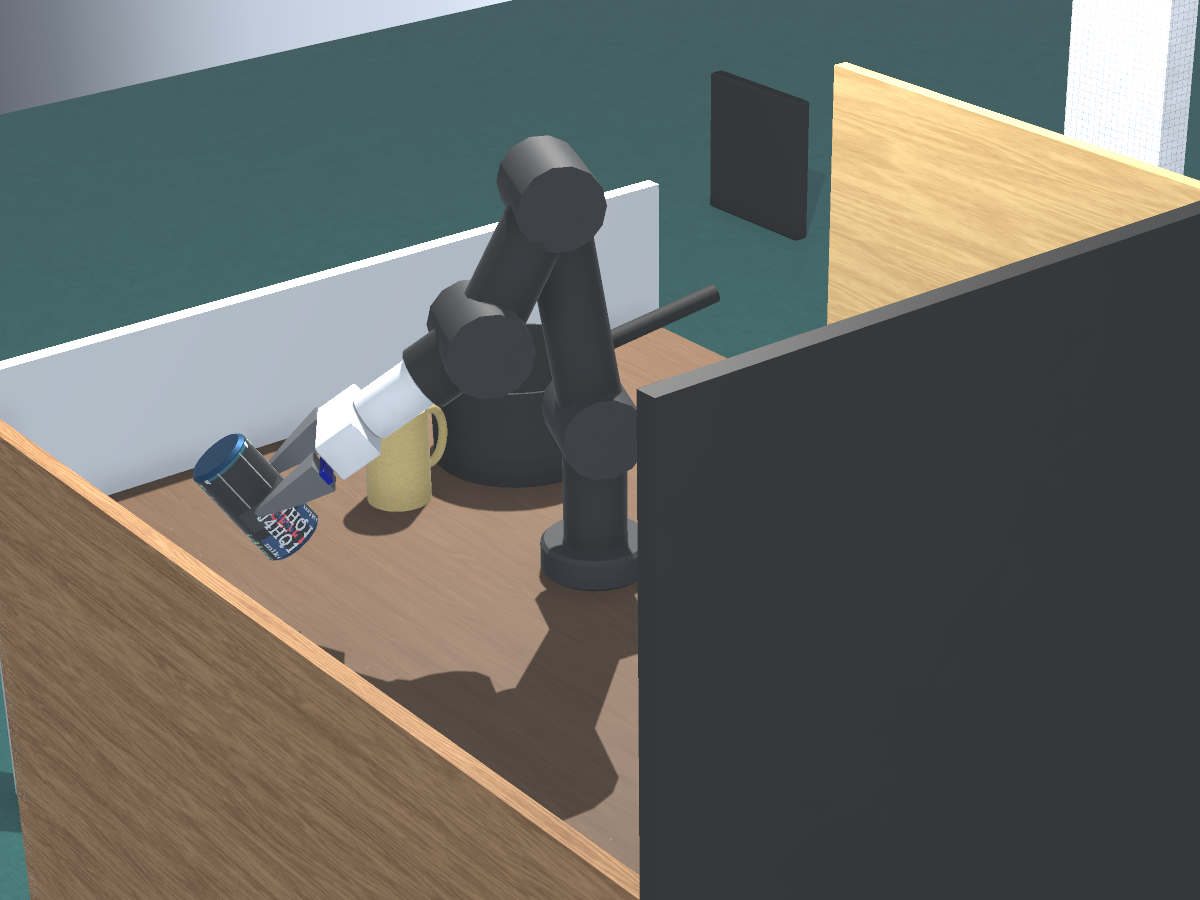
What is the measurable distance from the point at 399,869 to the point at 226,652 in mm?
294

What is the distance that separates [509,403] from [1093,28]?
2094mm

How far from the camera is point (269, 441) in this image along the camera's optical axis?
3.054 metres

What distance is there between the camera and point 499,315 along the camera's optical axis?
8.272 feet

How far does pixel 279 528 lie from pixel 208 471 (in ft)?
0.300

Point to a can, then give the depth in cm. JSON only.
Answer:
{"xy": [246, 490], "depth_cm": 260.6}

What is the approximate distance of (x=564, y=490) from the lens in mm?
2724

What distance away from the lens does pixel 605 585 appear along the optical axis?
2721 mm

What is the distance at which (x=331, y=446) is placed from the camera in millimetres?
2573

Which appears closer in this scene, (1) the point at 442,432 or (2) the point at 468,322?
(2) the point at 468,322

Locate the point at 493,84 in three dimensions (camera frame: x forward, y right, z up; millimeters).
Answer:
(7314, -293, 1006)

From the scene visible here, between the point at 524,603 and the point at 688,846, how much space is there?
2.429ft

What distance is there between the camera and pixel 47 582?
2.777 meters

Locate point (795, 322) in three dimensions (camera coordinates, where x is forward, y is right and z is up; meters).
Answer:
(5.766, 0.424, 0.277)

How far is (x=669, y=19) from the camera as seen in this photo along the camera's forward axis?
7.861 metres

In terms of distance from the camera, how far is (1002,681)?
85.37 inches

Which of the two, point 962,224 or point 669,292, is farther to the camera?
point 669,292

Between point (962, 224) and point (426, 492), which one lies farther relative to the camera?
point (962, 224)
